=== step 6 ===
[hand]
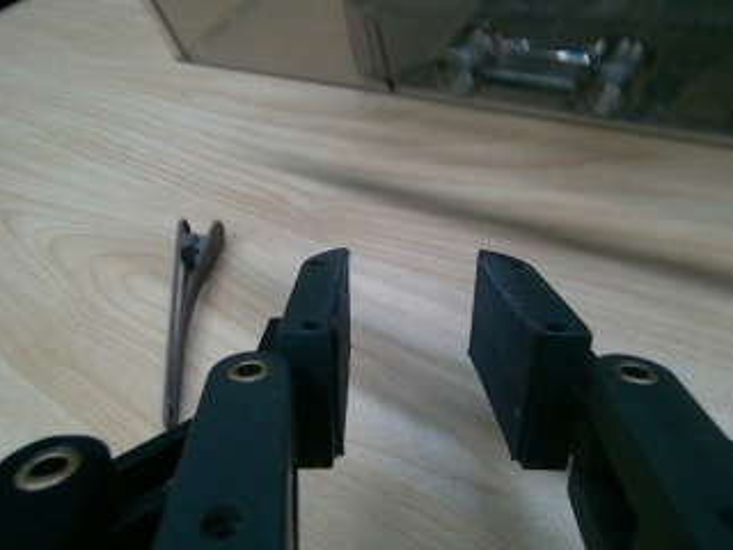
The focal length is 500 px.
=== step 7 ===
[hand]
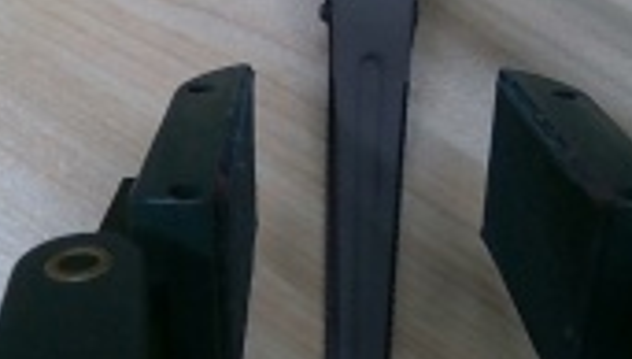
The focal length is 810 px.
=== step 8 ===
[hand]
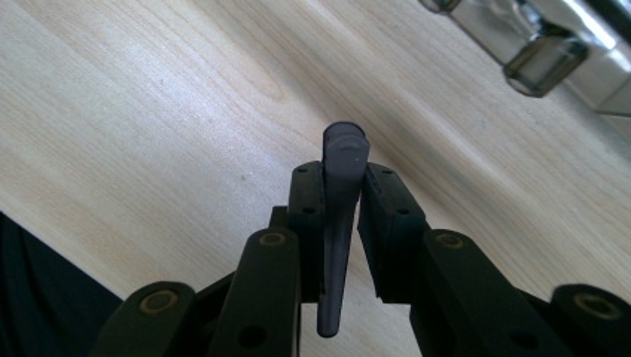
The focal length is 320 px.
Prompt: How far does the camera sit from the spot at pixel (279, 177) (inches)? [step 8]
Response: 5.9 in

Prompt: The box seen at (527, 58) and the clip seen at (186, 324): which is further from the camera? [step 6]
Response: the clip

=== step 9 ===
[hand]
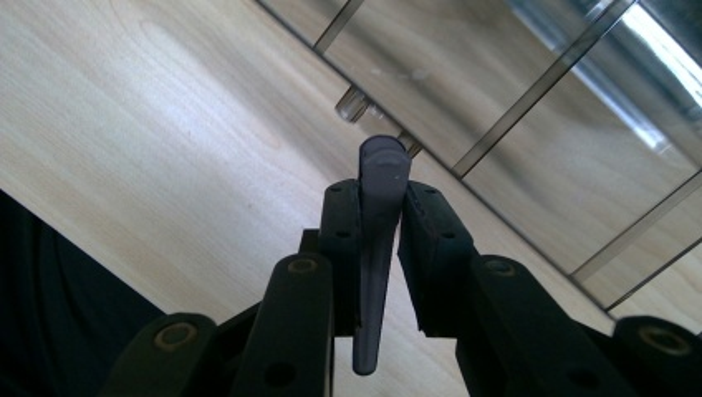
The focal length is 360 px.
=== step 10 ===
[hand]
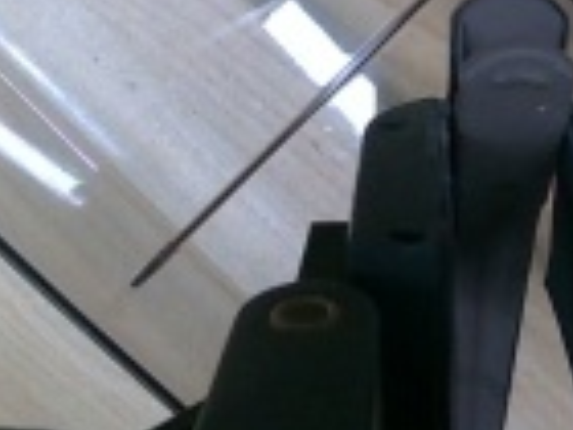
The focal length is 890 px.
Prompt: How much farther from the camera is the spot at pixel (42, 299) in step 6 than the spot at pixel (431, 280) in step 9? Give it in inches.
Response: 4.4 in

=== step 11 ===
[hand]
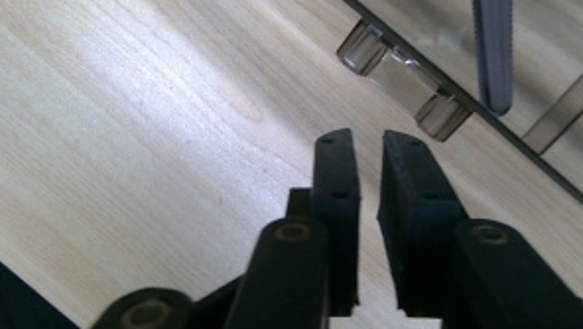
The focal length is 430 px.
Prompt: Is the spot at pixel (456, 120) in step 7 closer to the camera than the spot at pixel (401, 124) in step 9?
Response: yes

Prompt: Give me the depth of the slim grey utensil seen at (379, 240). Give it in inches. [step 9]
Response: 4.1 in

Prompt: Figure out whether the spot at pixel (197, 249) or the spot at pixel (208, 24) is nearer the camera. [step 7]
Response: the spot at pixel (197, 249)

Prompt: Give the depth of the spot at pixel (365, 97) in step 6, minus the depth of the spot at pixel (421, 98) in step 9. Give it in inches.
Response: 1.3 in

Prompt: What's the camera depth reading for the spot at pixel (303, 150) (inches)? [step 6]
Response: 8.6 in

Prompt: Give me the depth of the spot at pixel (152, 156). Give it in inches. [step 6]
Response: 9.5 in

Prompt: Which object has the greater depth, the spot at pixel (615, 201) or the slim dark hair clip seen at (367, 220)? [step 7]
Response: the slim dark hair clip seen at (367, 220)

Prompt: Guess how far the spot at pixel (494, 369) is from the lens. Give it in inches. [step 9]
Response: 2.4 in

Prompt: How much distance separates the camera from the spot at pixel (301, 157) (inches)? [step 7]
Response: 4.7 in

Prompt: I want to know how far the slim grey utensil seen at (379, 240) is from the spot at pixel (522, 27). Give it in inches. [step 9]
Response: 6.5 in

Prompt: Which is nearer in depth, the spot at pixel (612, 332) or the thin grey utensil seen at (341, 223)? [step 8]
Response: the spot at pixel (612, 332)

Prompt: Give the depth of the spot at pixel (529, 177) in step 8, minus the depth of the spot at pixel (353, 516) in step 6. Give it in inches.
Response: 1.1 in

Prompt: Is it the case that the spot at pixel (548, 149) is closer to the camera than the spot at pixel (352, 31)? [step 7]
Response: yes

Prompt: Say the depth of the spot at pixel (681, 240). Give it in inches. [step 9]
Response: 8.5 in

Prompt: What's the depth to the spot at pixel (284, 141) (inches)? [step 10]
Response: 7.5 in

